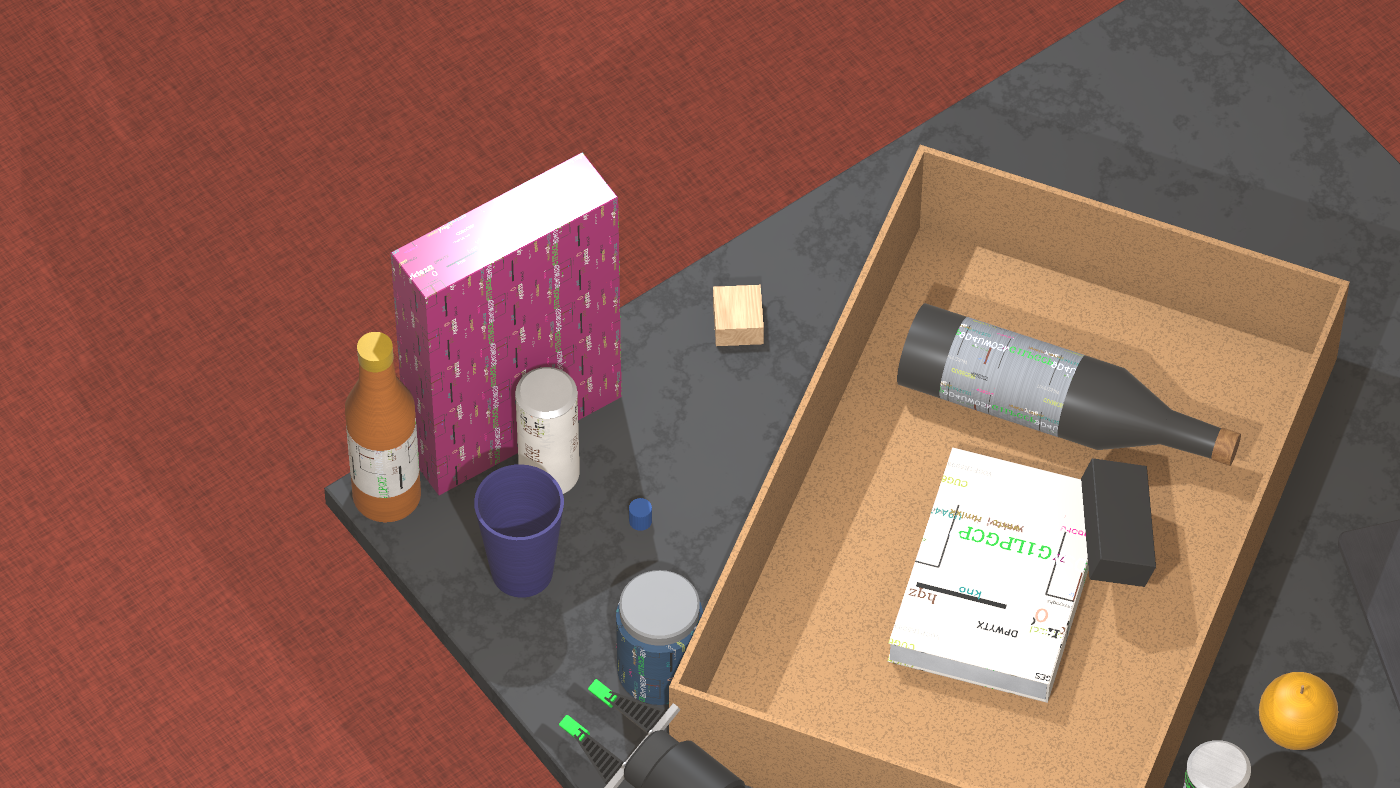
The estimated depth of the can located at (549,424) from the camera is four hundred ninety-nine centimetres.
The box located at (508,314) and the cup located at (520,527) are twenty-one centimetres apart.
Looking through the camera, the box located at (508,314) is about four hundred ninety-three centimetres away.
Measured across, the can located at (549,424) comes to five centimetres.
